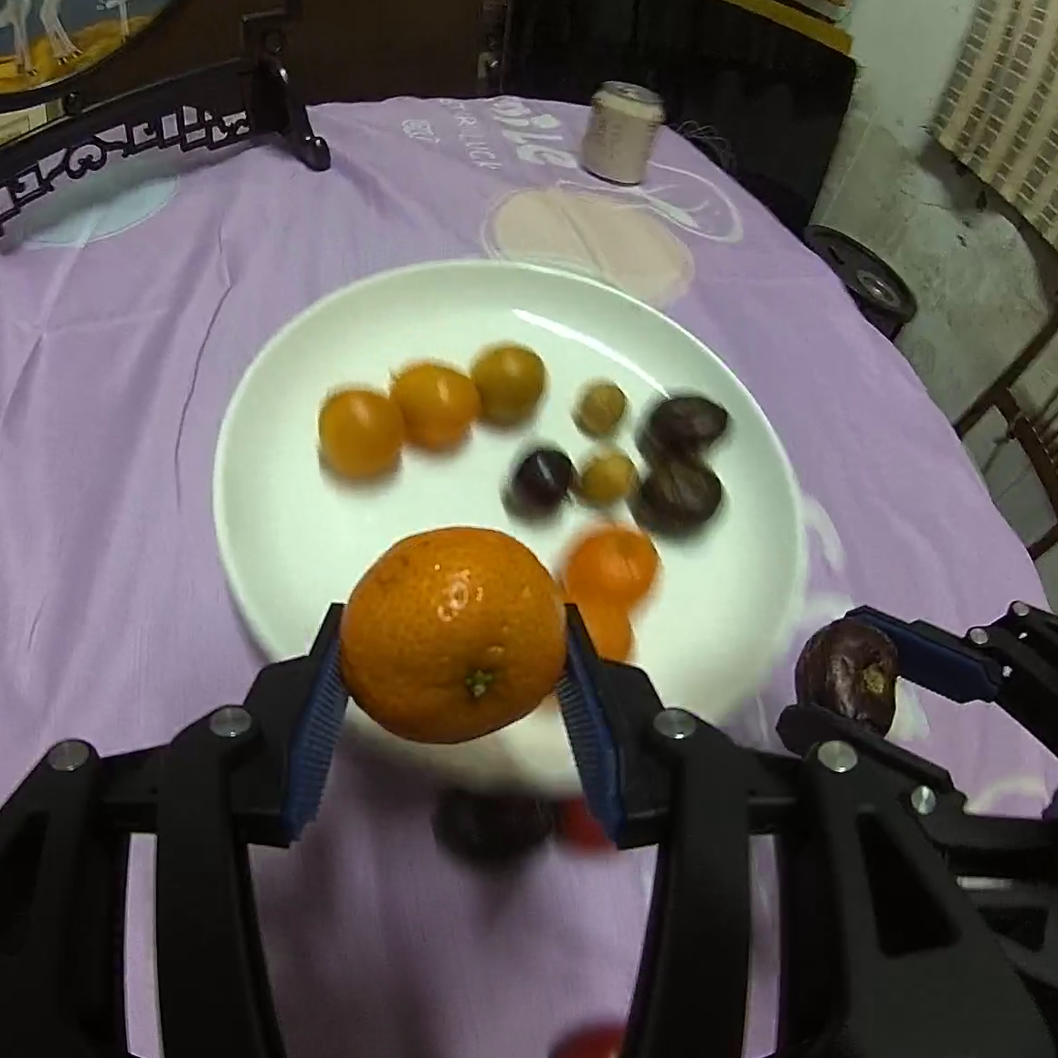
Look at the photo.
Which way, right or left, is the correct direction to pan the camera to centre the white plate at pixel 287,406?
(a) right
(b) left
(b) left
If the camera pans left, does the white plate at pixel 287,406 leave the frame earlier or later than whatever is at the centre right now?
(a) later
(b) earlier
(a) later
